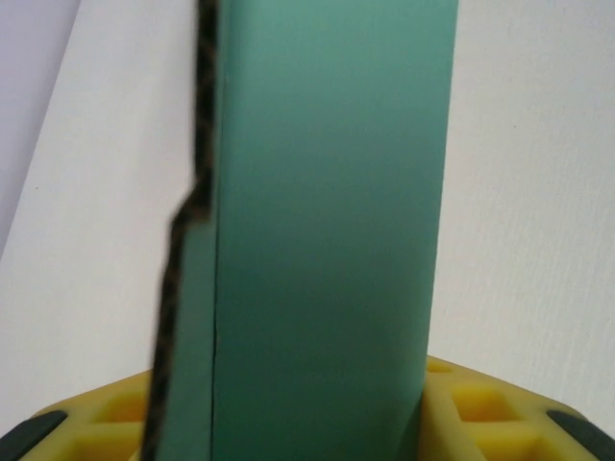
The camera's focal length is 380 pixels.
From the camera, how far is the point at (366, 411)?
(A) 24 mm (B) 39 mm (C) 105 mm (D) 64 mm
(D) 64 mm

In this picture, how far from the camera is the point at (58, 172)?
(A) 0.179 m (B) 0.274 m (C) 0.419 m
(C) 0.419 m

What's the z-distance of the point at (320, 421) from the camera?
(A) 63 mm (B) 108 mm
(A) 63 mm

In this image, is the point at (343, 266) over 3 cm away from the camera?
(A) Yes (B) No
(A) Yes

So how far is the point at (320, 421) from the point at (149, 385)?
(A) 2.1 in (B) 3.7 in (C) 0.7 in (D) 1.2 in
(D) 1.2 in

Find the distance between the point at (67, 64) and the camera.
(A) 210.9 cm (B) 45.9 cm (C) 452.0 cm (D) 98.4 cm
(B) 45.9 cm

